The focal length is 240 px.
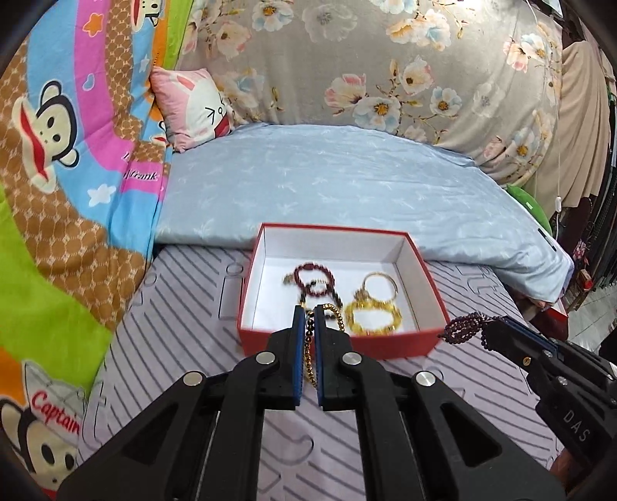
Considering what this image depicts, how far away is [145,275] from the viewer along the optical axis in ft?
1.067

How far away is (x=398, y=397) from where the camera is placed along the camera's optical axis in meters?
0.062

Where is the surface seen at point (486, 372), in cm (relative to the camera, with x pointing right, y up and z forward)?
(24.3, -16.8, 22.4)

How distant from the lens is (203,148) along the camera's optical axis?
2.319 ft

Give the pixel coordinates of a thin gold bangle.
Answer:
(380,284)

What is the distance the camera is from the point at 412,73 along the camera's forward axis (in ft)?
2.421

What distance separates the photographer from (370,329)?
0.285 m

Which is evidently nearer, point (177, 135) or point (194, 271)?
point (194, 271)

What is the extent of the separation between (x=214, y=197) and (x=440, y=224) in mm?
475

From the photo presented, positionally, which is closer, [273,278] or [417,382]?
[417,382]

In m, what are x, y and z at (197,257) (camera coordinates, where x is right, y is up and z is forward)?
(-0.184, -0.011, 0.361)

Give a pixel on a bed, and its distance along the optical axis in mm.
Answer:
(185, 339), 248 mm

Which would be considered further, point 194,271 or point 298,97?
point 298,97

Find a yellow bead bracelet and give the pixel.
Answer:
(372, 318)

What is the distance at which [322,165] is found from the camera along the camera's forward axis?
2.098ft

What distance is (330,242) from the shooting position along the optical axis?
14.25 inches

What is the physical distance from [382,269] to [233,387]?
1.128ft

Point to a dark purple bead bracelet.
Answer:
[463, 327]

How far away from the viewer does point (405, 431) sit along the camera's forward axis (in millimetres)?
45

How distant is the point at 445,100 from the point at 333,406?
3.997 ft

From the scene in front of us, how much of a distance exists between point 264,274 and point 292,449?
24.4cm

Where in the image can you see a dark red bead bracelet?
(313, 278)

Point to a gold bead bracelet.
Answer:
(307, 354)
